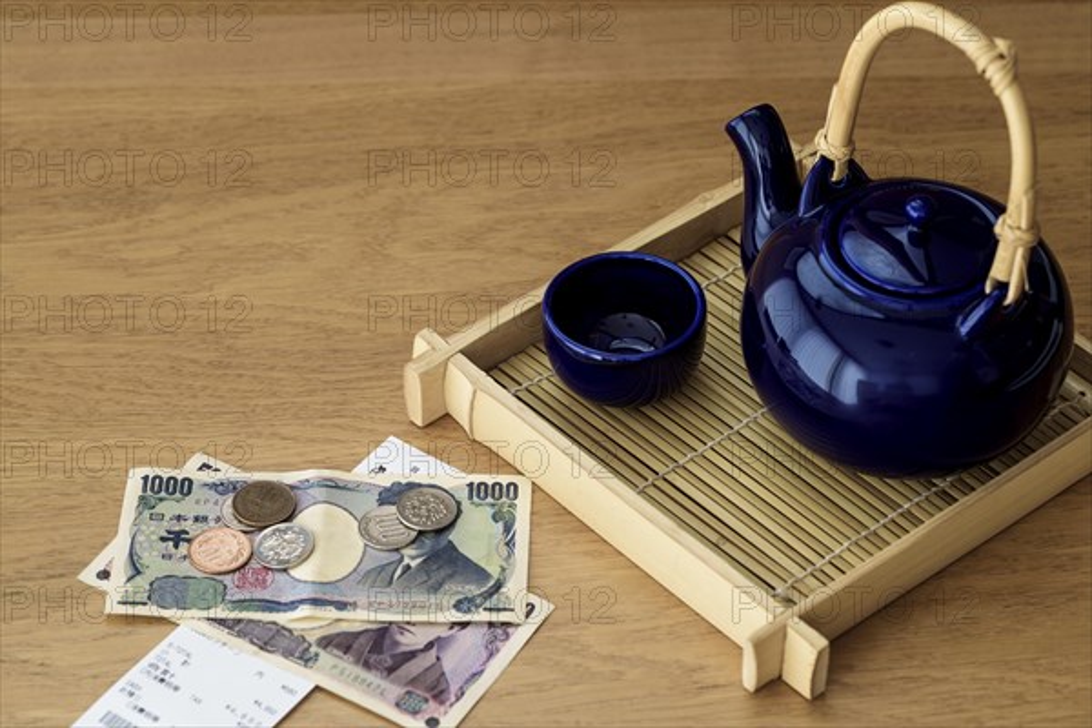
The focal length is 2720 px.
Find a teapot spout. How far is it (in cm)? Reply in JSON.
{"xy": [763, 177], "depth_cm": 108.4}
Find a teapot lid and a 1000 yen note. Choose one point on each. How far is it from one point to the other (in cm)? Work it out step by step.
Teapot lid: pixel (914, 239), depth ≈ 100.1 cm
1000 yen note: pixel (337, 557), depth ≈ 106.4 cm
Difference in the image plane ≈ 24.9 cm
Depth difference = 106.4 − 100.1 = 6.3 cm
Distance = √(difference in the image plane² + depth difference²) = √(24.9² + 6.3²) = 25.7 cm
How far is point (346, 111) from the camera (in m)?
1.266
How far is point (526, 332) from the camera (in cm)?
112.9
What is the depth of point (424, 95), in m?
1.276
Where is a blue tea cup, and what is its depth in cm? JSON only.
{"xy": [623, 328], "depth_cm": 112.0}
